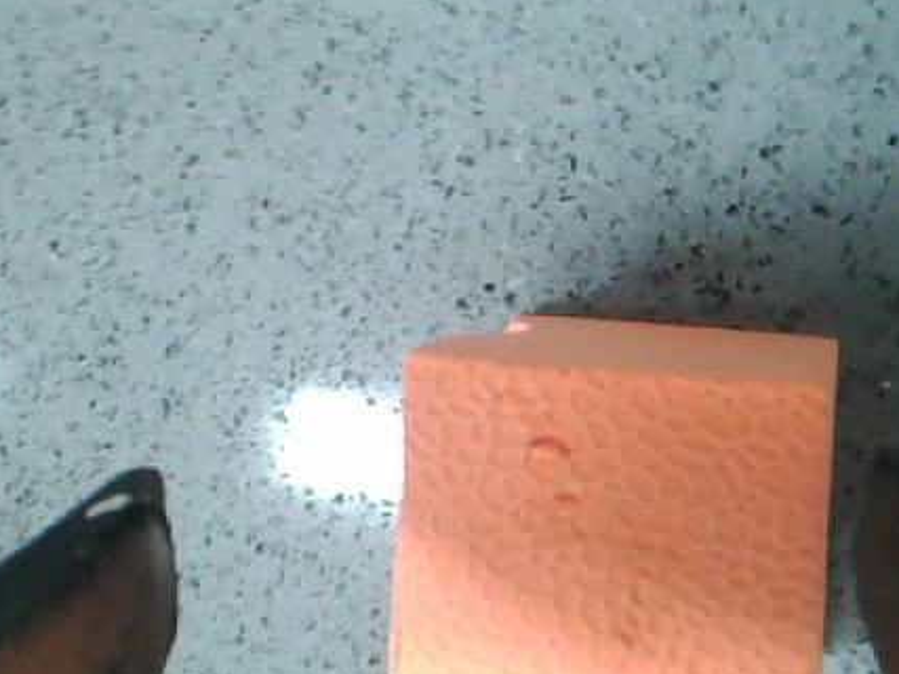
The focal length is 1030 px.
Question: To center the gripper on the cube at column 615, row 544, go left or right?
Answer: Right, judging by the image.

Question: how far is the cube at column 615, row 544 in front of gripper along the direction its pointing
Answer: Estimated 0.8 inches.

